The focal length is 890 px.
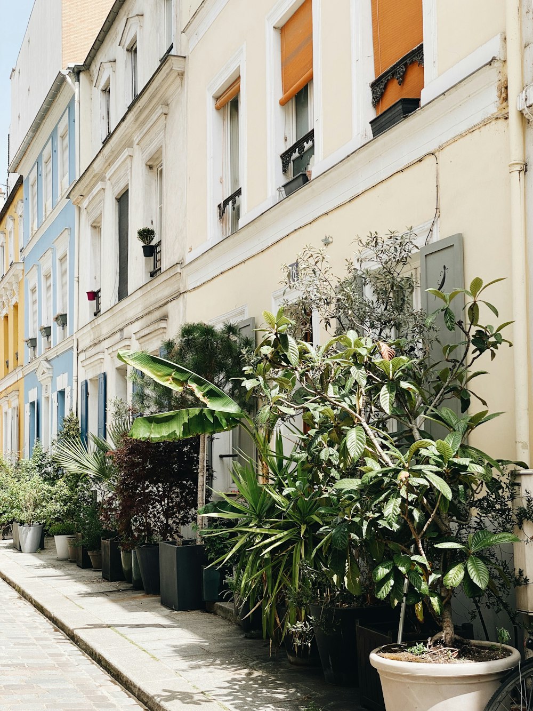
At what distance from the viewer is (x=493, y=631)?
233 inches

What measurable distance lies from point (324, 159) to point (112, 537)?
6.56 m

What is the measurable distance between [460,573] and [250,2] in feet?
26.3

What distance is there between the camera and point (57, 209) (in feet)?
69.3

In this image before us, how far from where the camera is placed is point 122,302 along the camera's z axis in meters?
15.7

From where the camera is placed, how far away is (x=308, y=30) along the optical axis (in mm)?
9375

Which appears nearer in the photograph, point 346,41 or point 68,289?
point 346,41

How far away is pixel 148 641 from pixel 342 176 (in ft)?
14.9

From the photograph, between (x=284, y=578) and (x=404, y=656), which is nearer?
(x=404, y=656)

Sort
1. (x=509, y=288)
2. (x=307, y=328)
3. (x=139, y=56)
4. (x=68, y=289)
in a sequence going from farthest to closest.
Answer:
(x=68, y=289)
(x=139, y=56)
(x=307, y=328)
(x=509, y=288)

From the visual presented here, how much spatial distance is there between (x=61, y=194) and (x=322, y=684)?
16.8 m

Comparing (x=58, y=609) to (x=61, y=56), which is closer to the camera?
(x=58, y=609)

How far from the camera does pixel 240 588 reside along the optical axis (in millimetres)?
6770

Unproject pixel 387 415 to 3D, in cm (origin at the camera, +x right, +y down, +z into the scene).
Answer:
(82, 41, 607)

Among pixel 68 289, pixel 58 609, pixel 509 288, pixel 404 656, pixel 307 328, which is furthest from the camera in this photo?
pixel 68 289

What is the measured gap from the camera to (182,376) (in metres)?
7.74

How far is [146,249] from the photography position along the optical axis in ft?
47.3

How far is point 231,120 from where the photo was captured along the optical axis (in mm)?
11938

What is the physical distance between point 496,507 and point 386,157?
333cm

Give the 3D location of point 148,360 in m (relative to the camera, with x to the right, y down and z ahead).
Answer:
(-1.04, 0.05, 7.88)

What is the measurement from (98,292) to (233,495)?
9.39 meters

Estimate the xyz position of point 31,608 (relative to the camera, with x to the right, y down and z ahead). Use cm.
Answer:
(-276, 297, 1045)

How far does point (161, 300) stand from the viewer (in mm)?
13719
